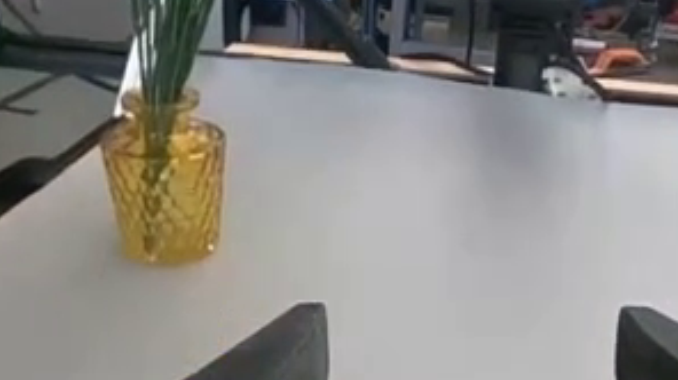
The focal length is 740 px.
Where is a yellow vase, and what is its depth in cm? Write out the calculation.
Position in the image: (163, 145)
Edge pixels: (158, 107), (176, 264)
Apparent size = √((176 - 158)² + (264 - 107)²) = 158 px
Real size ≈ 9.6 cm
Distance = focal length × real size / apparent size = 740 × 9.6 / 158 = 45.0 cm
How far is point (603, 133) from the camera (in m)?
0.727
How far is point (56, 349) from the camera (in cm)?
37.7
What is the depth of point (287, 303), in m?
0.427
